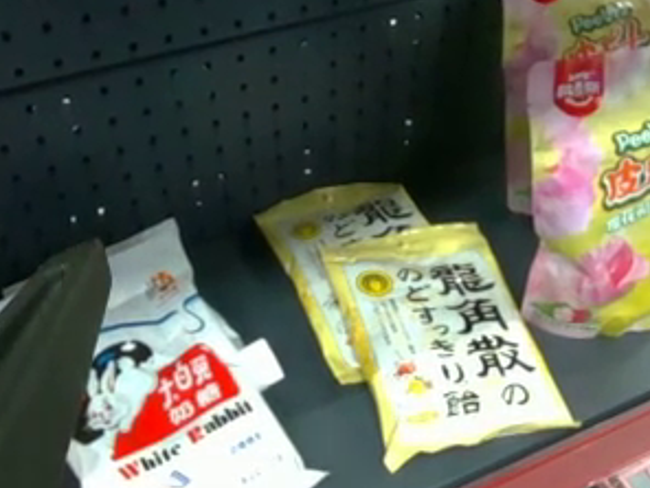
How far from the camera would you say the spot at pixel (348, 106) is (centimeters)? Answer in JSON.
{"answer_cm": 59.3}
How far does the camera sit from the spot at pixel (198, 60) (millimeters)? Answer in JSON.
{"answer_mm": 515}
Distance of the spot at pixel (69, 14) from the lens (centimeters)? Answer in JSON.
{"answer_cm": 46.1}
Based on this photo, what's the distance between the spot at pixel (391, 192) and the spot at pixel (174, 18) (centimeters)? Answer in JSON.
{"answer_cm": 23.5}
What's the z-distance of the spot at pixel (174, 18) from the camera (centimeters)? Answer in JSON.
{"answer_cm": 49.2}
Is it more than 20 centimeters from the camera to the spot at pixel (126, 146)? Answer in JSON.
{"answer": true}
